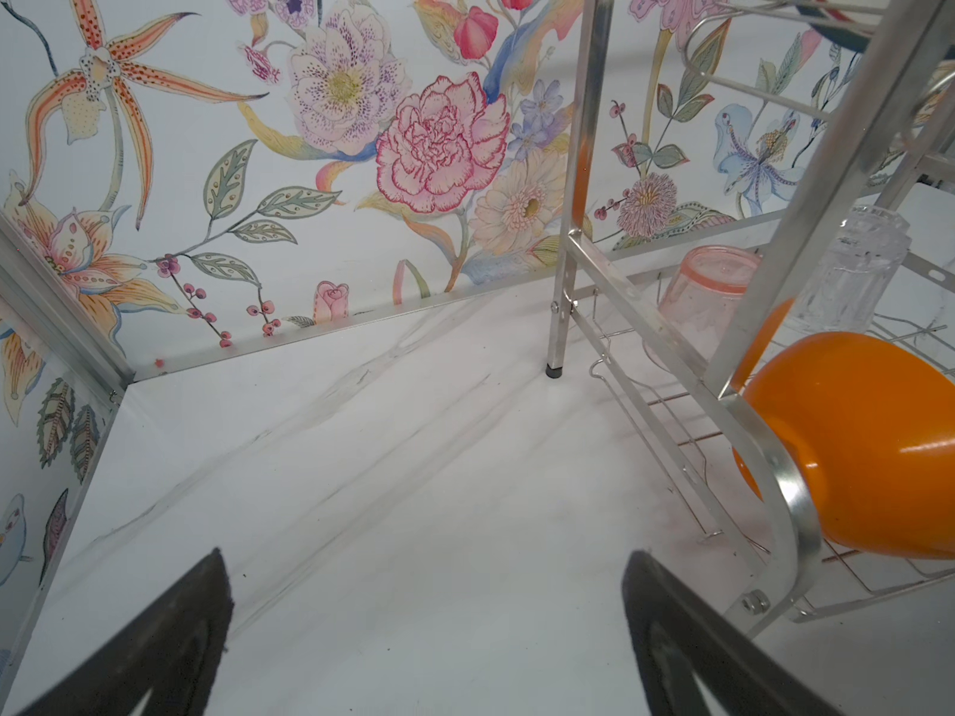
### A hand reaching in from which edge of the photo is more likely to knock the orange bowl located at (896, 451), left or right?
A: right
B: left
A

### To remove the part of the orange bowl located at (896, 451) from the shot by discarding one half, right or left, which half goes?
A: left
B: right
B

